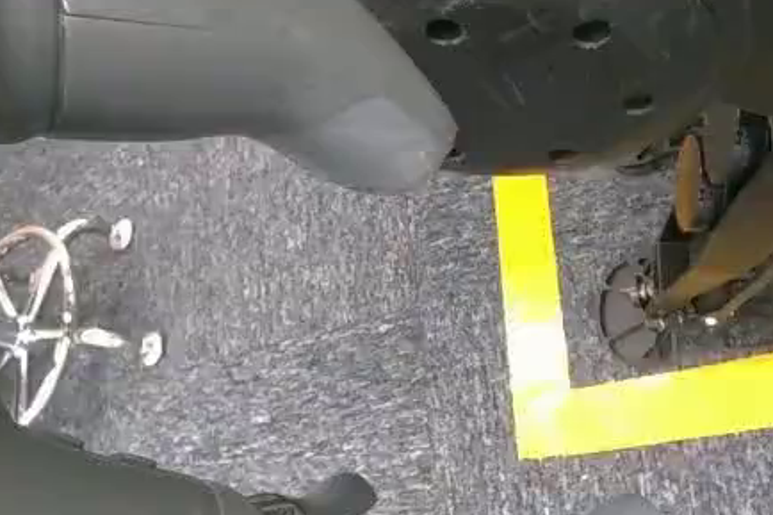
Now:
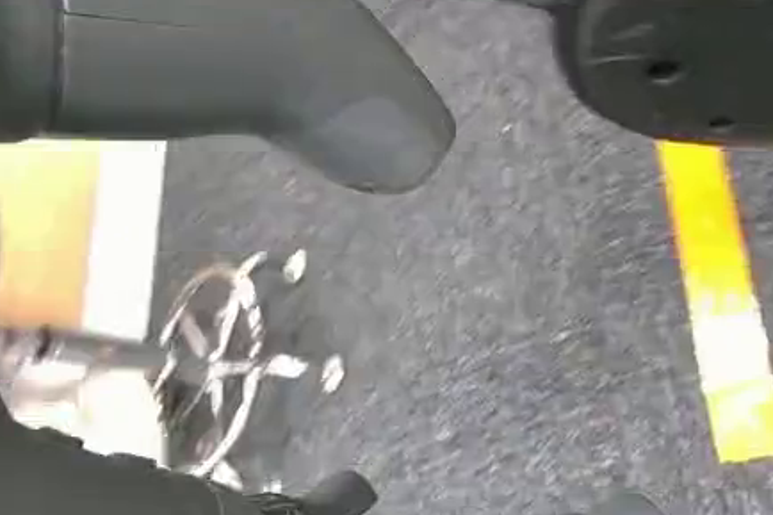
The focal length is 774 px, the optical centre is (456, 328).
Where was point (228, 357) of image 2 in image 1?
[40, 322]
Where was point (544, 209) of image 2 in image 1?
[375, 202]
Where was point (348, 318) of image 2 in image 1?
[172, 292]
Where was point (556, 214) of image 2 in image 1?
[387, 208]
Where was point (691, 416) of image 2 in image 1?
[497, 413]
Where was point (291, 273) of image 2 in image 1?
[116, 240]
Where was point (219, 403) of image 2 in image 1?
[26, 369]
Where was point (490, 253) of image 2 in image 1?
[321, 240]
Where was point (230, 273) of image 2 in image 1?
[48, 233]
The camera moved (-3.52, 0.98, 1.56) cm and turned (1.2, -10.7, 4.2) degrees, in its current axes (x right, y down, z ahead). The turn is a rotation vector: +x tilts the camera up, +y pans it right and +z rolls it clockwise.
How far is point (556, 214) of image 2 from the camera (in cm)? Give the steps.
Same point in image 1: (387, 208)
Lens distortion: small
With the camera's turn undone = (387, 208) rotated by (-1.2, 10.7, -4.2) degrees = (524, 225)
Parallax in x = 524 - 556 = -32 px
Pixels from centre = 524 - 456 = 68 px
Depth = (focal length * move right - pixels from centre * move ahead) / parallax = (774 * (-3.52) - 68 * 1.56) / (-32) = (-2724.48 - 106.08) / (-32) = -2830.56 / (-32) = 88.5 cm
